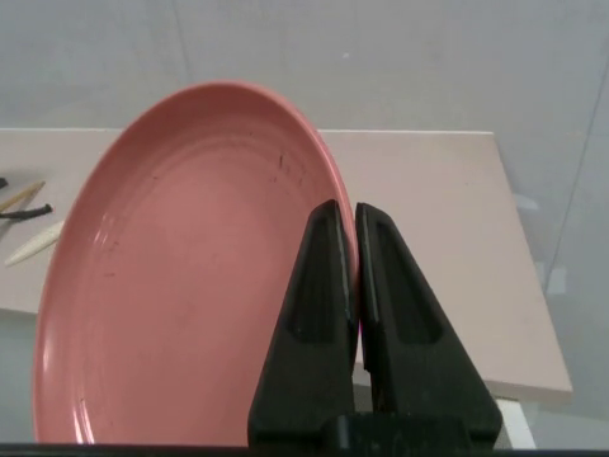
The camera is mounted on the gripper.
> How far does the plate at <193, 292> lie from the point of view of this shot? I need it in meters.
0.17 meters
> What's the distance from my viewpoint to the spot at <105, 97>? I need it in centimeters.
98 centimeters
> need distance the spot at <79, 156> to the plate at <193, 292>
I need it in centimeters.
88 centimeters
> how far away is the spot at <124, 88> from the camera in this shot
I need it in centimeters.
95 centimeters
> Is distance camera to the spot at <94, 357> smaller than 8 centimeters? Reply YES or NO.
NO
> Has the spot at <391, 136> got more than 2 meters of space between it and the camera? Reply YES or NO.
NO
